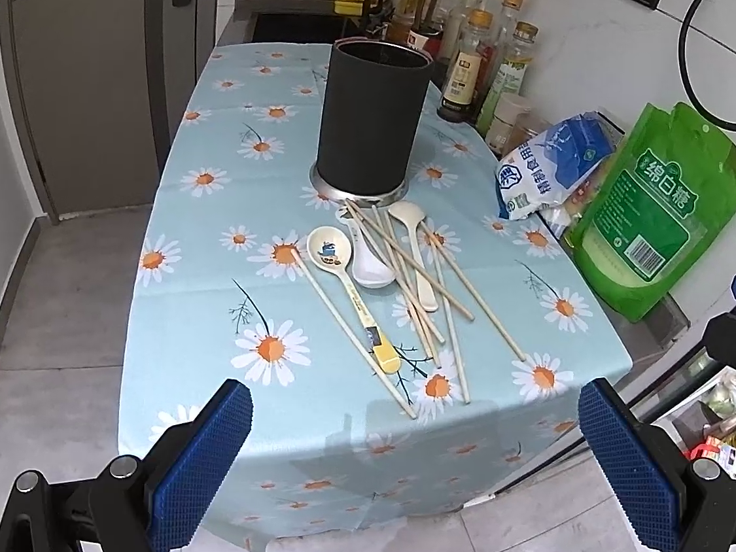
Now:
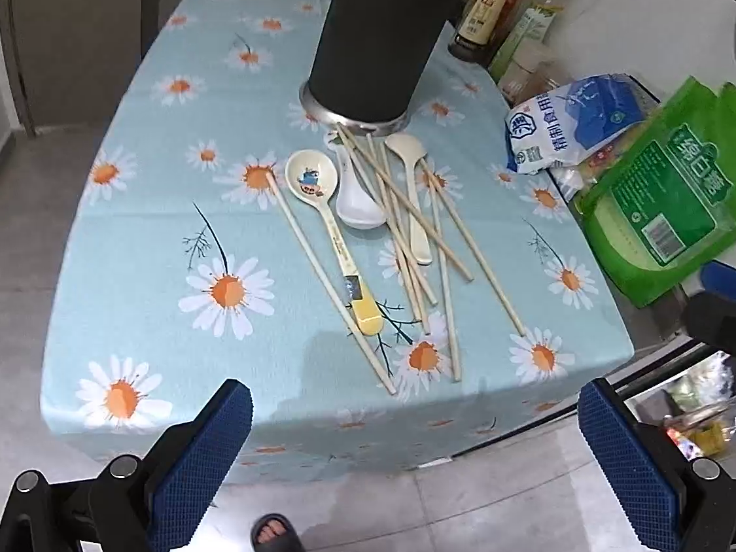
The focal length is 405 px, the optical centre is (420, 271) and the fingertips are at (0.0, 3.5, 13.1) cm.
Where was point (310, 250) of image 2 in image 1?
[335, 309]
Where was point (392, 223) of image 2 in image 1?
[401, 279]
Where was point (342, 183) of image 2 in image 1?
[355, 251]
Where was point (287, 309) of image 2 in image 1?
[321, 359]
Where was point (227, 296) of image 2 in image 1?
[270, 353]
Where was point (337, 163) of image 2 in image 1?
[349, 235]
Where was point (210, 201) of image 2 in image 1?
[247, 277]
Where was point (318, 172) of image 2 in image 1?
[334, 245]
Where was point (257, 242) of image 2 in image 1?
[290, 308]
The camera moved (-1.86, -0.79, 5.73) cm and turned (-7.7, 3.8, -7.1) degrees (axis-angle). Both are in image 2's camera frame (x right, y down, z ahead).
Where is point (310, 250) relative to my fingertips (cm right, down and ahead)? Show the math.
In image 1: (335, 309)
Lens distortion: small
With the camera's turn undone = (335, 309) rotated by (7.7, -3.8, 7.1) degrees = (306, 242)
Parallax in y = 242 - 250 = -8 px, too small to triangulate
Estimated depth ~ 27.6 cm
Right of the camera ~ -7.7 cm
Down from the camera ~ -1.5 cm
From the fingertips = (right, down, depth) - fingertips = (-7.7, -1.5, 27.6) - (0.0, 3.5, 13.1) = (-7.7, -5.0, 14.5) cm
Between the fingers? no
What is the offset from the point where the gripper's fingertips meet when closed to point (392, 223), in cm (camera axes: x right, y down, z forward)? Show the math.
In image 1: (401, 279)
Lens distortion: small
With the camera's turn undone = (401, 279) rotated by (7.7, -3.8, 7.1) degrees = (376, 220)
Parallax in x = 376 - 392 = -16 px
Pixels from centre = 376 - 420 = -44 px
Depth = (focal length * move right - pixels from centre * move ahead) / parallax = (405 * (-1.86) - (-44) * 5.73) / (-16) = (-753.3 - (-252.12)) / (-16) = -501.18 / (-16) = 31.3 cm
Right of the camera = (x - centre x) * depth / focal length = (392 - 420) * 31.3 / 405 = -2.2 cm
Down from the camera = (y - centre y) * depth / focal length = (223 - 271) * 31.3 / 405 = -3.7 cm
From the fingertips = (right, down, depth) - fingertips = (-2.2, -3.7, 31.3) - (0.0, 3.5, 13.1) = (-2.2, -7.2, 18.2) cm
Between the fingers? no
